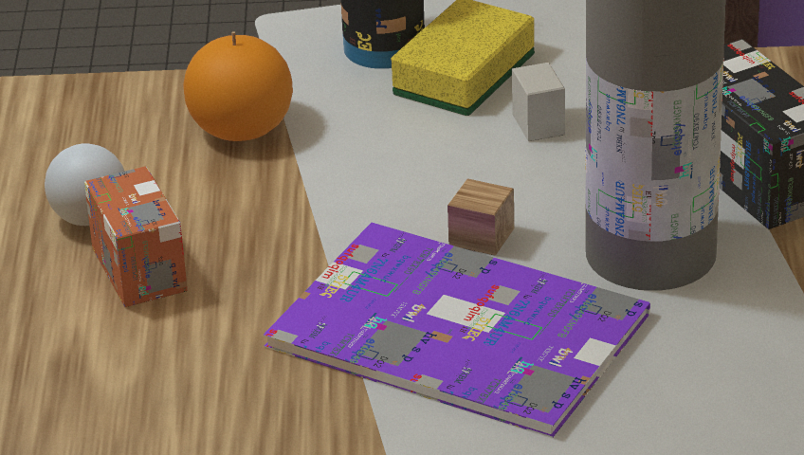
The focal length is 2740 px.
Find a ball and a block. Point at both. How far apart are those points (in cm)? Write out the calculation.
Ball: pixel (73, 178), depth ≈ 186.1 cm
Block: pixel (539, 101), depth ≈ 194.6 cm
Gap in the image plane ≈ 32.5 cm
Depth gap = 194.6 - 186.1 = 8.5 cm
Distance = √(gap in the image plane² + depth gap²) = √(32.5² + 8.5²) = 33.6 cm
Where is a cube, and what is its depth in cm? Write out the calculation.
Pixel: (481, 216)
Edge pixels: (473, 250), (488, 183)
Size in pixels = √((488 - 473)² + (250 - 183)²) = 69 px
Actual size ≈ 4.7 cm
Depth = focal length · actual size / size in pixels = 2740 · 4.7 / 69 = 186.6 cm
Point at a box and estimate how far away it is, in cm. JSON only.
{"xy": [761, 136], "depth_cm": 183.1}
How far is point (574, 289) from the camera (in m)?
1.80
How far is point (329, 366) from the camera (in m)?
1.75
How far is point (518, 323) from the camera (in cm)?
176.9
